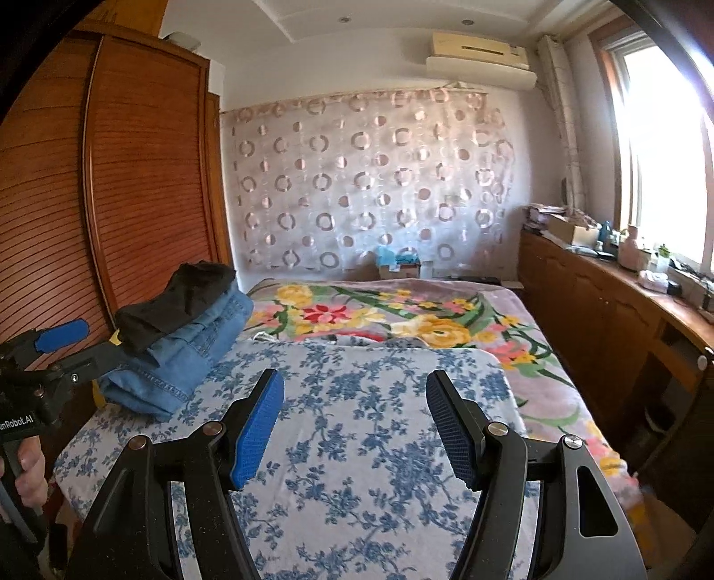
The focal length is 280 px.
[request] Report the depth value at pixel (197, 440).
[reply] 0.07 m
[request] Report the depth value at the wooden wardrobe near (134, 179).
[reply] 0.71 m
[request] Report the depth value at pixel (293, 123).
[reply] 1.76 m
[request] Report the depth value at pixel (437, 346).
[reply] 0.94 m
